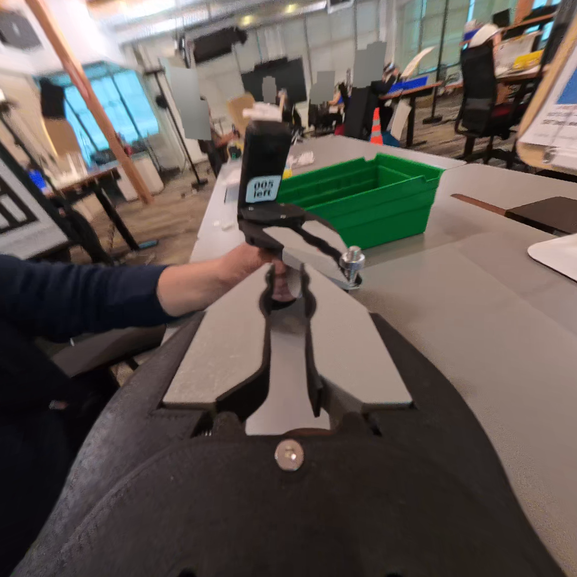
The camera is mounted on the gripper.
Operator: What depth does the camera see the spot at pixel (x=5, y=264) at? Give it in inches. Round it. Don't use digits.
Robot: Thirteen inches
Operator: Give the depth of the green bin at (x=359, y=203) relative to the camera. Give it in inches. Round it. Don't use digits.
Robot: Fourteen inches
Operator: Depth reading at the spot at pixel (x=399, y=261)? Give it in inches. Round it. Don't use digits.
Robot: Fifteen inches
